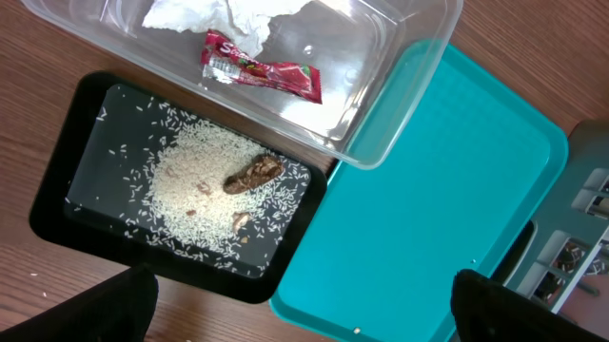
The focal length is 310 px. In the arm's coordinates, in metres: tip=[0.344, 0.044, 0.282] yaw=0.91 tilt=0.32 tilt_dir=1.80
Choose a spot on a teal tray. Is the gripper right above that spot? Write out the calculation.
Teal tray: pixel (422, 218)
Spot straight below the gripper: (255, 150)
Offset right in the picture: about 0.228 m
Offset up in the picture: about -0.101 m
Picture right, in the arm's axes = (cos(yaw), sin(yaw)) = (cos(0.91), sin(0.91)) = (0.614, 0.790)
Picture up, in the arm's axes = (-sin(yaw), cos(yaw)) = (-0.790, 0.614)
Move = offset right * picture right + offset up * picture up = 0.228 * (0.614, 0.790) + (-0.101) * (-0.790, 0.614) = (0.220, 0.118) m
New position = tip + move = (0.344, 0.044) + (0.220, 0.118) = (0.564, 0.162) m
Length of the move = sqrt(0.220^2 + 0.118^2) = 0.250 m
Lined up (within 0.02 m)? 0.250 >= 0.02, so no
